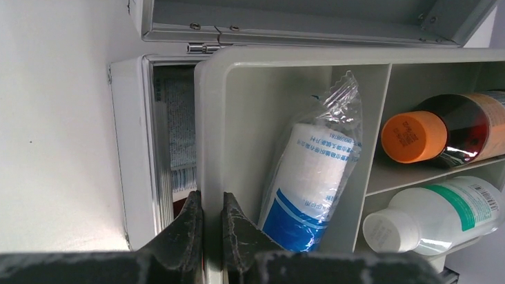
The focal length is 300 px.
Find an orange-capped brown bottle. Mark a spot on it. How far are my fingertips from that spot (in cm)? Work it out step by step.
Where the fingertips would meet: at (214, 198), depth ≈ 14.9 cm
Orange-capped brown bottle: at (452, 133), depth ≈ 16.5 cm
Ahead = object depth - fingertip depth = 16.5 - 14.9 = 1.6 cm
Right of the fingertips ≈ 13.4 cm
Down from the fingertips ≈ -3.4 cm
Total distance = √(ahead² + right² + down²) = √(1.6² + 13.4² + (-3.4)²) = 13.9 cm
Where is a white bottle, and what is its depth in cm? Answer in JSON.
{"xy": [436, 216], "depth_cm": 18.8}
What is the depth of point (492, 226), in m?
0.20
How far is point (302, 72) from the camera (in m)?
0.16
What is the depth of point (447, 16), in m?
0.23
